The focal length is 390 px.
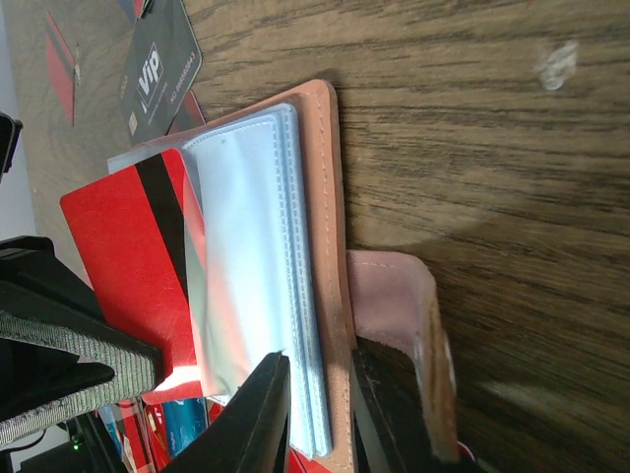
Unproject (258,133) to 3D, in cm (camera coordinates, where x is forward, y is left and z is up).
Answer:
(9.8, 1.4, 2.6)

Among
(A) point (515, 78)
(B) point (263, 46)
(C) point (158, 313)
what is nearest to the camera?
(A) point (515, 78)

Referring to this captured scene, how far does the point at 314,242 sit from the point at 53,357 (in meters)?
0.137

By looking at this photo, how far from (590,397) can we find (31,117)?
56.0 cm

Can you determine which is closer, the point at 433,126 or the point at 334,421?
the point at 433,126

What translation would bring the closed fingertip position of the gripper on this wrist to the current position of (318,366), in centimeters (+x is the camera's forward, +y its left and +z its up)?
(0.4, 0.0, 0.1)

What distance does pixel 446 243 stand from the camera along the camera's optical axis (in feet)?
0.248

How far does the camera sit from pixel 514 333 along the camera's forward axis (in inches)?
2.68

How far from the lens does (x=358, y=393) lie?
78mm

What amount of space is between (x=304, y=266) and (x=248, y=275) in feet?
0.078

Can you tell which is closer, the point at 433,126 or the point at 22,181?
the point at 433,126

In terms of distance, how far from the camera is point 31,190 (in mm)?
543

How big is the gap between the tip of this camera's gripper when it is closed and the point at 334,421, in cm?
1.8

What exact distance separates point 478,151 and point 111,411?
38.6cm

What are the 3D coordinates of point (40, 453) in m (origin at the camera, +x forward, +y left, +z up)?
(0.415, 0.296, -0.236)

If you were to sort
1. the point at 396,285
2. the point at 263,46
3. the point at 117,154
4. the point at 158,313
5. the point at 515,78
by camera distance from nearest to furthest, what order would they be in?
1. the point at 515,78
2. the point at 396,285
3. the point at 263,46
4. the point at 158,313
5. the point at 117,154

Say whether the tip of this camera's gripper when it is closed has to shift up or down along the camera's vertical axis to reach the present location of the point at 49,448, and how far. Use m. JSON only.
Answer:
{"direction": "down", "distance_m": 0.206}

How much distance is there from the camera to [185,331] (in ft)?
0.454

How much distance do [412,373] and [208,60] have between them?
118mm

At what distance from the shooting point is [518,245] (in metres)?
0.066

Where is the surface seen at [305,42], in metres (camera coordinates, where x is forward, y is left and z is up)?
(0.096, 0.002, 0.049)

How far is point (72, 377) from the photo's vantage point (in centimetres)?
14.9

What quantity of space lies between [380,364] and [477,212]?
0.039 meters

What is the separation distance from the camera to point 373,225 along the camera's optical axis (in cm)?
8.9

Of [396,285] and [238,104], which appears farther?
[238,104]

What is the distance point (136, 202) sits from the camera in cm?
13.1

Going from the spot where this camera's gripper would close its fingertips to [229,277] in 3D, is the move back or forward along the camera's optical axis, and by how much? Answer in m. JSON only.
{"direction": "forward", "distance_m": 0.024}
